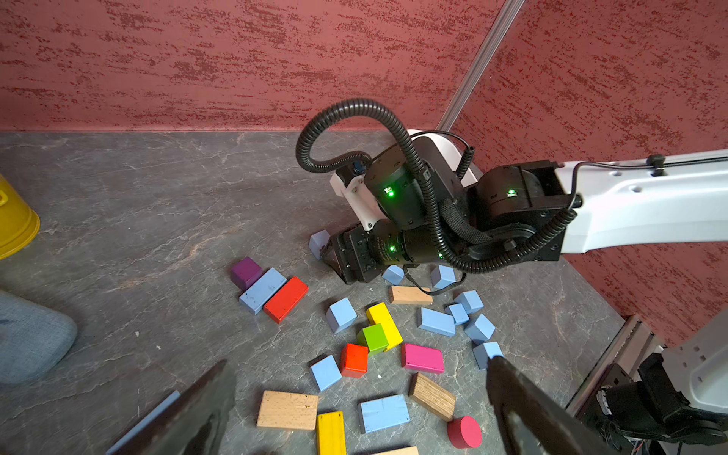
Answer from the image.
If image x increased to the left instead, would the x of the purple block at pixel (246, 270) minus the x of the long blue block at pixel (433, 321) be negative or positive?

positive

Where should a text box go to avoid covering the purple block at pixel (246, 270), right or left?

right

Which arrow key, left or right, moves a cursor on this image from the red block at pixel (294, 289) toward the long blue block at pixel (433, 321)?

right

